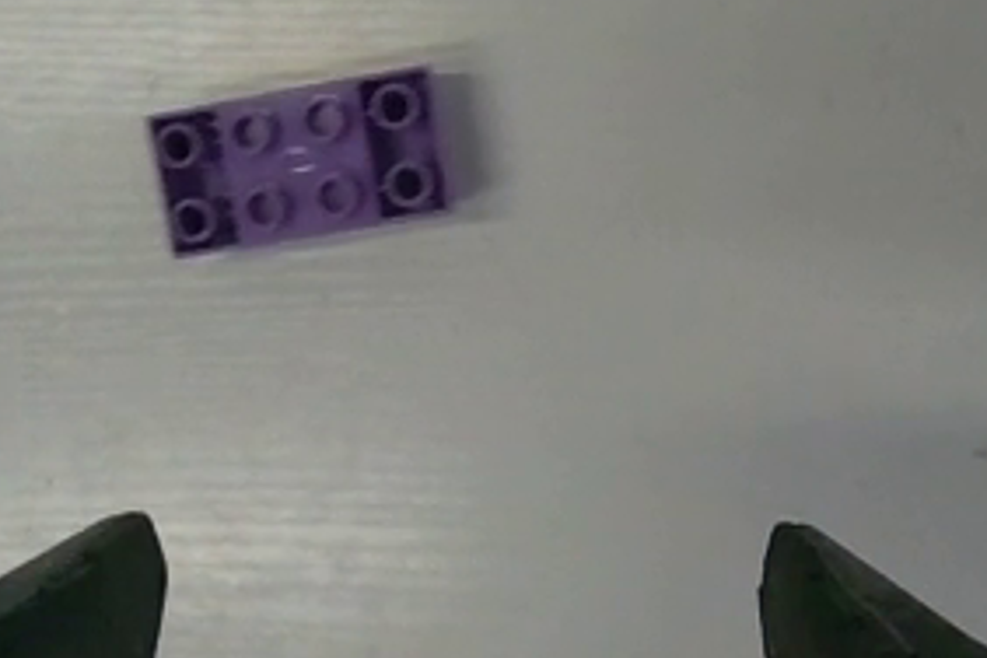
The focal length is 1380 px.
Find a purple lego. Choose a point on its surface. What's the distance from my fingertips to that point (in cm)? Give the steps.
Where the fingertips would meet: pixel (454, 556), depth: about 14.9 cm
Purple lego: pixel (341, 155), depth: about 29.2 cm
Ahead = object depth - fingertip depth = 29.2 - 14.9 = 14.3 cm
Right of the fingertips: about -2.9 cm
Down from the fingertips: about -6.7 cm
Straight-line distance = sqrt(ahead^2 + right^2 + down^2) = sqrt(14.3^2 + (-2.9)^2 + (-6.7)^2) = 16.1 cm
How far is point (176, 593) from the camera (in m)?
0.333
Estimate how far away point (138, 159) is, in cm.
31.6
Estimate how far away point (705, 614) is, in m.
0.317
